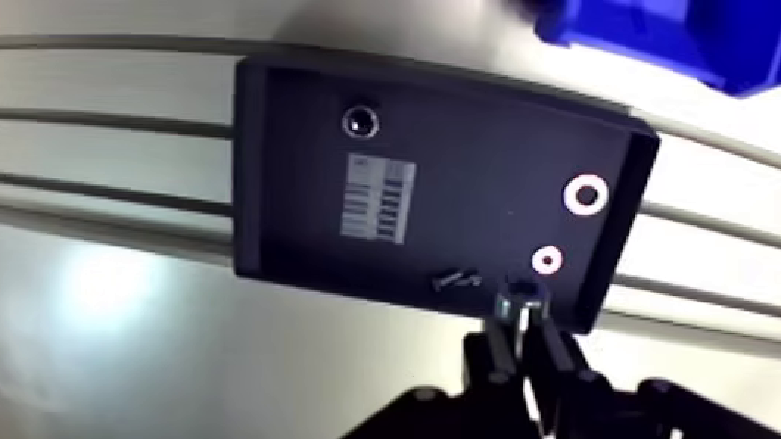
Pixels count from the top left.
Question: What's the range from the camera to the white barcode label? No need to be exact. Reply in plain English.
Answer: Somewhere near 12 inches.

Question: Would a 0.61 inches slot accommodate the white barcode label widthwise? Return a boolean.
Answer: false

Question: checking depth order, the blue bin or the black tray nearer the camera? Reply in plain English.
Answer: It looks like the blue bin is nearer.

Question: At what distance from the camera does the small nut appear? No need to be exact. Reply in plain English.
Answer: The camera is 13 inches from the small nut.

